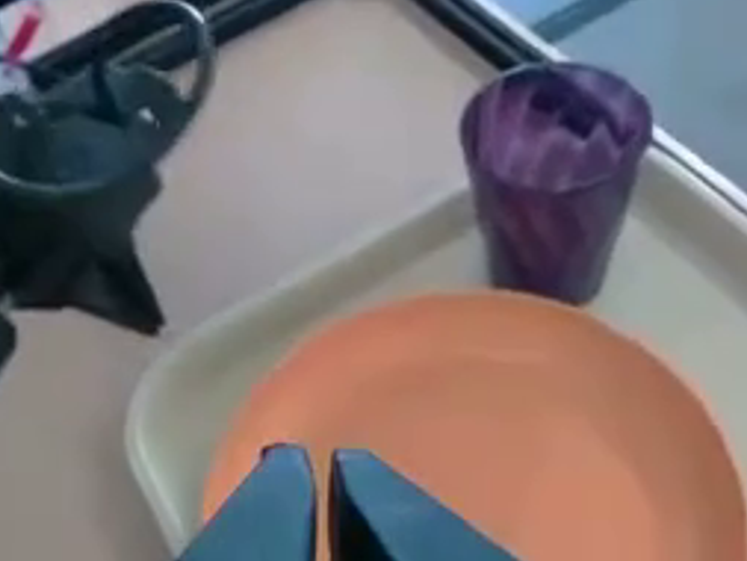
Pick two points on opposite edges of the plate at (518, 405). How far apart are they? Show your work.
Actual size ≈ 23.9 cm
Edges: (268, 376), (746, 520)
Apparent size = √((746 − 268)² + (520 − 376)²) = 499 px
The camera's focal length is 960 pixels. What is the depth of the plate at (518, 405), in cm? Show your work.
Distance from the camera = focal length × actual size / apparent size = 960 × 23.9 / 499 = 46.0 cm
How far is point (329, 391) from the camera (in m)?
0.52
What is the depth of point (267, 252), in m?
0.61
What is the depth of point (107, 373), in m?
0.59
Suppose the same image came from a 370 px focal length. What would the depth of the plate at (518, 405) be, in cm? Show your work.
Distance from the camera = focal length × actual size / apparent size = 370 × 23.9 / 499 = 17.7 cm
